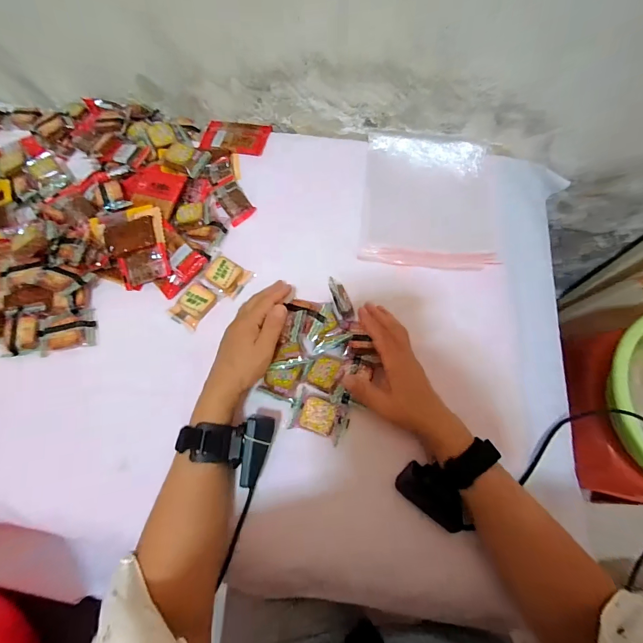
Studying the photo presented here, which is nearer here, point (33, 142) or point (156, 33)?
point (156, 33)

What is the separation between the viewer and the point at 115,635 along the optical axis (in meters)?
0.242

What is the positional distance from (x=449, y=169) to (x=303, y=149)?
23.3cm

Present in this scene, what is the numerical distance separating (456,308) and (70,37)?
0.704 m

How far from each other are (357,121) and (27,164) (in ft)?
1.670

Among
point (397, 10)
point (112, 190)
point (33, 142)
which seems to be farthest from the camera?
point (33, 142)

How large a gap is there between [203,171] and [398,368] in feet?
1.332

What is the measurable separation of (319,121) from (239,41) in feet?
0.509

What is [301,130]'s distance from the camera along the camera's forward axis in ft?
1.880

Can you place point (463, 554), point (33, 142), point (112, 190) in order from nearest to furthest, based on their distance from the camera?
point (463, 554) < point (112, 190) < point (33, 142)

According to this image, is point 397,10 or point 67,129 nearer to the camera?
point 397,10

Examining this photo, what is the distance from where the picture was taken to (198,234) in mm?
485

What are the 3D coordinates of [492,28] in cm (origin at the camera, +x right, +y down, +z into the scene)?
(23.4, -40.5, 46.7)

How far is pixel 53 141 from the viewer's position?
55.0 centimetres

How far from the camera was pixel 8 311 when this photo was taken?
1.436 feet

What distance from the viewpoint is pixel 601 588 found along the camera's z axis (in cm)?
29.4

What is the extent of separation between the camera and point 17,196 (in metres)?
0.491

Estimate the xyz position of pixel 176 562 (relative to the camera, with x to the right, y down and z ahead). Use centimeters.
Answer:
(-12.8, 21.1, 31.2)

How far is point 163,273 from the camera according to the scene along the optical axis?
17.82 inches

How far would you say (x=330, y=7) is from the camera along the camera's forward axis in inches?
17.38

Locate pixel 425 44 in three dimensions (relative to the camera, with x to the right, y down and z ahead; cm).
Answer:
(13.6, -36.4, 44.4)

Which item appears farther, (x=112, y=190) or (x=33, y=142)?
(x=33, y=142)

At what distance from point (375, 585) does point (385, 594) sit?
0.039 feet
